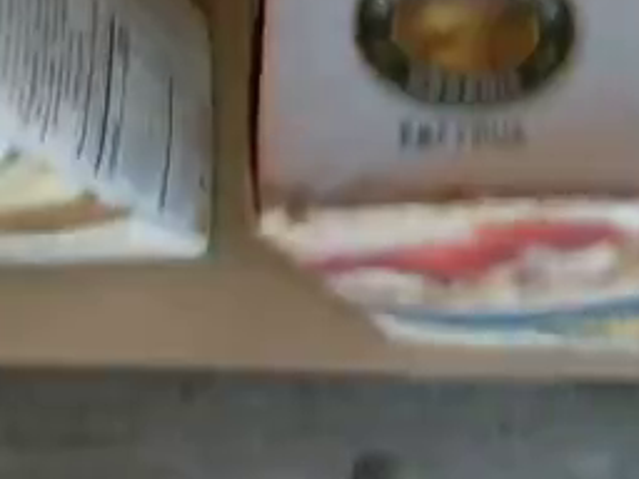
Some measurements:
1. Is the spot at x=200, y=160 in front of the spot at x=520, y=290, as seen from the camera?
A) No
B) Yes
A)
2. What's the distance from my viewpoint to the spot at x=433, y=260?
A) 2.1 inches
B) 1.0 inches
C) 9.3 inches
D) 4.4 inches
C)
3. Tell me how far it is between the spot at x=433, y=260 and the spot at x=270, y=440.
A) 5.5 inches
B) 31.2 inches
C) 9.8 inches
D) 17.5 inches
C)
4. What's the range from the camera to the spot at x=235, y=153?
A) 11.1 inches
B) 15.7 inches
B)
